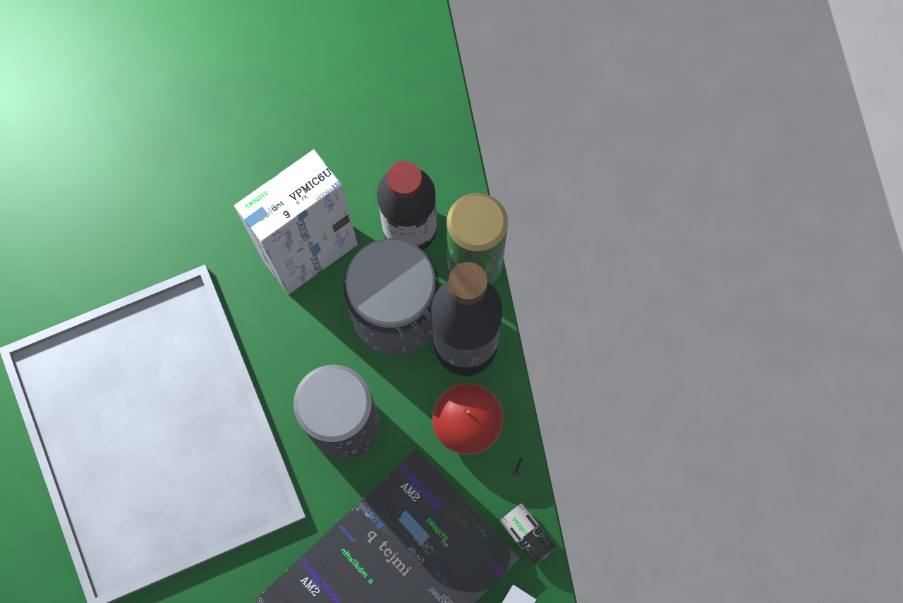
Prompt: distance camera the tray at [150, 436]
Roughly is fine. Answer in a sentence.
Response: That's 1177mm.

Prompt: distance camera the book at [400, 548]
Roughly is fine. Answer in a sentence.
Response: That's 1133mm.

Prompt: distance camera the bottle at [408, 205]
Roughly is fine. Answer in a sentence.
Response: That's 1110mm.

Prompt: distance camera the jar at [391, 296]
Roughly is fine. Answer in a sentence.
Response: That's 1087mm.

Prompt: distance camera the surface at [530, 454]
Roughly is fine. Answer in a sentence.
Response: That's 1174mm.

Prompt: distance camera the surface at [56, 485]
Roughly is fine. Answer in a sentence.
Response: That's 1160mm.

